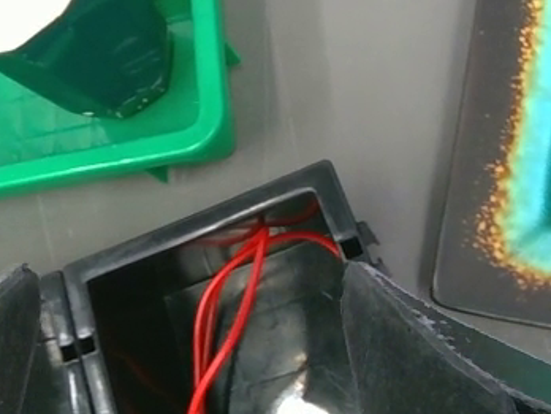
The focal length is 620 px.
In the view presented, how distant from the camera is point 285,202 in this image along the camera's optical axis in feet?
0.784

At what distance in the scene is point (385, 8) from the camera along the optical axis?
1.078 feet

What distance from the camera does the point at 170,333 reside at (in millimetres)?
315

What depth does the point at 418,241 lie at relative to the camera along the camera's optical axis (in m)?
0.300

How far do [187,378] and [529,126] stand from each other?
198 mm

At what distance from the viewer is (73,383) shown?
0.242 meters

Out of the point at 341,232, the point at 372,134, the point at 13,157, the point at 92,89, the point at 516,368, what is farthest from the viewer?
the point at 13,157

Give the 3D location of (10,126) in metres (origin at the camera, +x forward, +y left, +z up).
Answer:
(0.371, 0.166, 0.051)

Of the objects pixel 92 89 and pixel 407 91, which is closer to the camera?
pixel 92 89

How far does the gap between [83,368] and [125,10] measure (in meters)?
0.158

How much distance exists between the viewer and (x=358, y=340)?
0.455 ft

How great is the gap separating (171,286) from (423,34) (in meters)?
0.179

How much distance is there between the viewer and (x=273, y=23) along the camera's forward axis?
34.3cm

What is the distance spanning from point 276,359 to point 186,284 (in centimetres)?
5.8

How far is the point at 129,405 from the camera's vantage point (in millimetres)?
248

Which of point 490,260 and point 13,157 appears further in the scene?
point 13,157

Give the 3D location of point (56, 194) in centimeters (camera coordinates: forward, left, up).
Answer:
(35.5, 13.0, 0.7)

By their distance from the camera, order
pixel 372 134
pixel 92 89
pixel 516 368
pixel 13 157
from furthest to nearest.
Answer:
pixel 13 157 > pixel 372 134 > pixel 92 89 > pixel 516 368

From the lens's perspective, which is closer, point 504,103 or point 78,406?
point 78,406

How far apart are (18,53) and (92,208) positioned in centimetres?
12.3

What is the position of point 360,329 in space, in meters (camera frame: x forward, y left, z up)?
(0.137, -0.018, -0.026)

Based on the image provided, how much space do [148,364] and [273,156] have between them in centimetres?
12.3

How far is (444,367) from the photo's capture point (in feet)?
0.301
